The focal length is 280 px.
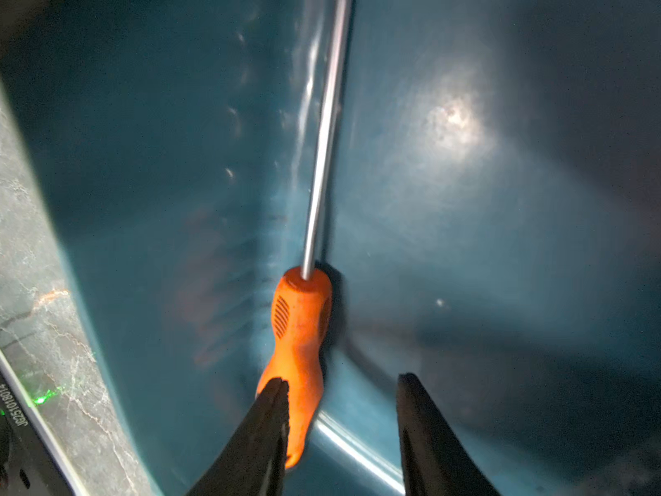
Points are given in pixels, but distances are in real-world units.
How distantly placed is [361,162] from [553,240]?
5.5 cm

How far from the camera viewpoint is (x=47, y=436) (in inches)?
9.17

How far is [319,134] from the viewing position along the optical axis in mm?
81

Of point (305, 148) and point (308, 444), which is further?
point (308, 444)

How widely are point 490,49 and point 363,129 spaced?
0.112ft

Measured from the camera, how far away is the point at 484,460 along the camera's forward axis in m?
0.102

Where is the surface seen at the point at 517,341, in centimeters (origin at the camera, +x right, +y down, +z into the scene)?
(5.9, 2.7, 8.5)

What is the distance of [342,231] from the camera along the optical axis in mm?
98

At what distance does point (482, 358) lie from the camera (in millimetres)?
92

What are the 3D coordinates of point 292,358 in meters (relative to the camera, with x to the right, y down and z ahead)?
(-0.015, 0.040, 0.110)

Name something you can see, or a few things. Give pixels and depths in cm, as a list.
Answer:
- screwdriver (298, 343): 10.8 cm

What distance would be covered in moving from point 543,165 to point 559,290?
0.110 feet

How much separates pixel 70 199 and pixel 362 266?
0.080m

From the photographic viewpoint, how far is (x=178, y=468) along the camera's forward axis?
0.385 feet

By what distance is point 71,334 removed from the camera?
9.04 inches

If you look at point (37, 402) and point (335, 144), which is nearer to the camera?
point (335, 144)

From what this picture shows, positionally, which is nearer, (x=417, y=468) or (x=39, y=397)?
(x=417, y=468)

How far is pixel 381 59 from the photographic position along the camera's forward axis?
0.225 ft
